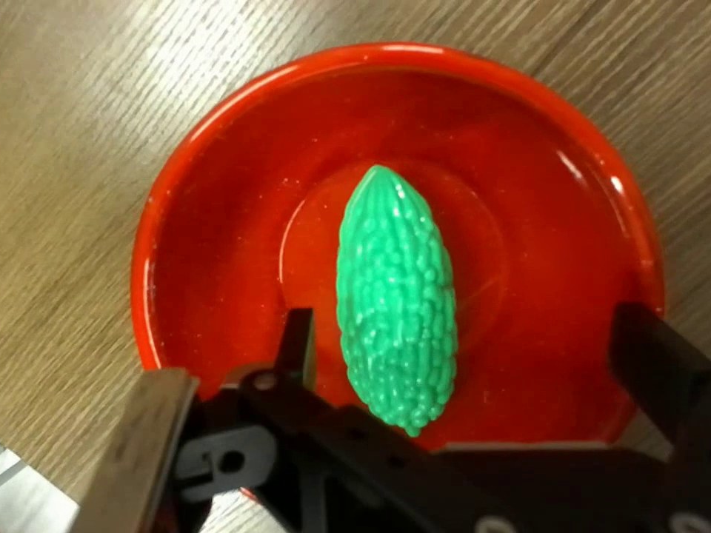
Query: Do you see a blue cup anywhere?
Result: No.
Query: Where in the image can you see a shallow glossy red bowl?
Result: (561, 221)
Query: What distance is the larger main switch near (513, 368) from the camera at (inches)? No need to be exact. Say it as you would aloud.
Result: Not visible.
